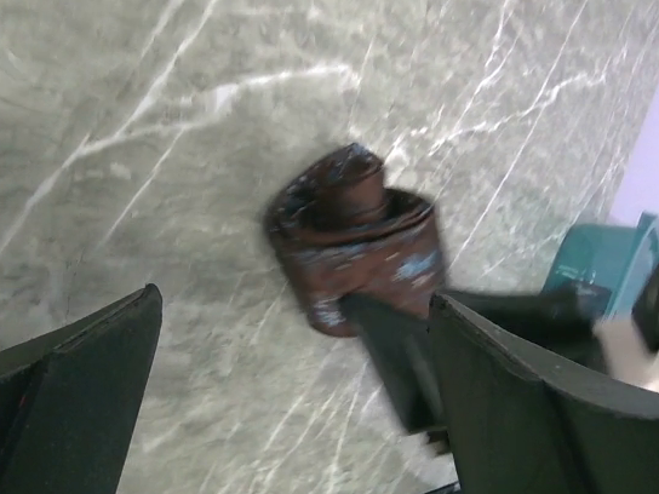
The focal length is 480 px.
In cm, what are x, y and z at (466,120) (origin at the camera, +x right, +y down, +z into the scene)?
(10.4, -9.6, 36.2)

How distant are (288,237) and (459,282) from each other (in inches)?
9.61

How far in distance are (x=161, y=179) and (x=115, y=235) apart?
0.098 feet

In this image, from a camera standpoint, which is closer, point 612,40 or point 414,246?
point 414,246

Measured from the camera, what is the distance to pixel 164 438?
0.237 meters

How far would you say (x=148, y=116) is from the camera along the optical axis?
18.6cm

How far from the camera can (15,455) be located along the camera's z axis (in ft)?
0.249

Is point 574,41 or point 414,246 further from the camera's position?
point 574,41

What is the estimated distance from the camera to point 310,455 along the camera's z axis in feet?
1.104

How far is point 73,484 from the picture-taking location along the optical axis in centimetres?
9.5

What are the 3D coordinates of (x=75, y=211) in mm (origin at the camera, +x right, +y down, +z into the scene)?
(-96, -14, 176)

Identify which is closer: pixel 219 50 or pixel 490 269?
pixel 219 50

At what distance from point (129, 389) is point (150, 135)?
10.8cm

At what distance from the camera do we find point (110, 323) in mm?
111

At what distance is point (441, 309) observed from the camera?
0.137 m

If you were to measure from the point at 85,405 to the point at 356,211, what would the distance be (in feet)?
0.474

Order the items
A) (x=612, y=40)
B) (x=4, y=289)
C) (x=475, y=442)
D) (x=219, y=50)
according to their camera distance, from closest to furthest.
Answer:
(x=475, y=442) → (x=4, y=289) → (x=219, y=50) → (x=612, y=40)

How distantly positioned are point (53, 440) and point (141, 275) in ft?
0.401

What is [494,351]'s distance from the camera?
0.320 ft

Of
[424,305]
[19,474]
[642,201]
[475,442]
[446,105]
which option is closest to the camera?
[19,474]

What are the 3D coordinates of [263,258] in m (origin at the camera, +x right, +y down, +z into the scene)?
(-0.035, 0.006, 0.252)

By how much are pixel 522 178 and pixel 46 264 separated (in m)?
0.423

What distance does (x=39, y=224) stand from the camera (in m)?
0.168
